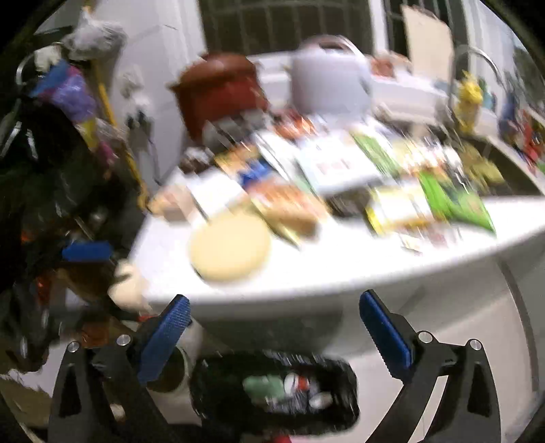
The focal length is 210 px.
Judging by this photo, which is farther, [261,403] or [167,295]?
[261,403]

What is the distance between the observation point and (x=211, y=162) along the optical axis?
33.1 cm

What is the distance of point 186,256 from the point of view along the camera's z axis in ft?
0.754

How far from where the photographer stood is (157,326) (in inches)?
3.03

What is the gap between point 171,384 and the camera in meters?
0.683

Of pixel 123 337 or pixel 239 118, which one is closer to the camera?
pixel 123 337

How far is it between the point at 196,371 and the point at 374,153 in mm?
606

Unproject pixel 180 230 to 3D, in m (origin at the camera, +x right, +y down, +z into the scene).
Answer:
(-0.126, -0.008, 0.262)

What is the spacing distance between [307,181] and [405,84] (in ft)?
2.151

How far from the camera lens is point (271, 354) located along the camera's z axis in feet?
1.547

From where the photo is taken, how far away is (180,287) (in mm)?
202

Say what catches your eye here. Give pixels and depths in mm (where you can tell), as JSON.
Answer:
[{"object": "red-brown pot", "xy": [218, 89], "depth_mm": 337}, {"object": "white kettle", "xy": [329, 77], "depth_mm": 330}, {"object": "white jar", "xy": [170, 371]}, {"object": "white counter", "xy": [341, 259], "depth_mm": 200}, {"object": "tap", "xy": [489, 60]}, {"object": "round pale yellow disc", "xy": [230, 250], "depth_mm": 201}]

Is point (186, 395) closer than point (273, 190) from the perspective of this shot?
No

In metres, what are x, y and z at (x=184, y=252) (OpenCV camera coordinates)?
(-0.108, 0.019, 0.236)

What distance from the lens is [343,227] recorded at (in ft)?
0.748

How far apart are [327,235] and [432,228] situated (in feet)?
0.444

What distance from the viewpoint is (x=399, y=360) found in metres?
0.061

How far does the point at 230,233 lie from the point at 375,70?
721 mm
